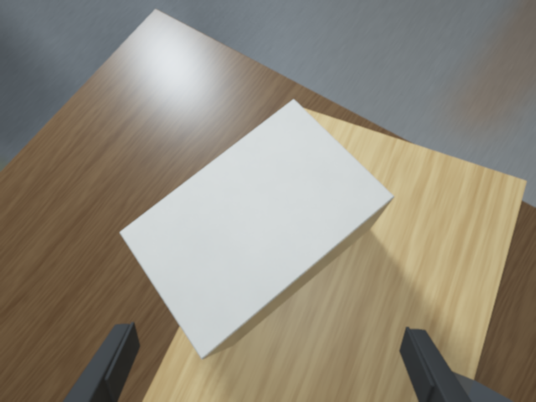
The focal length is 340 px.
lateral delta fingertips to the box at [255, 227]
Left: 1.0 cm.
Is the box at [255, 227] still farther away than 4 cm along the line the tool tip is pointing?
Yes.
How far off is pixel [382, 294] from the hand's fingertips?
Roughly 16.6 cm.
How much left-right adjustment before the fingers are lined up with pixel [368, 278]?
Right: 8.1 cm.
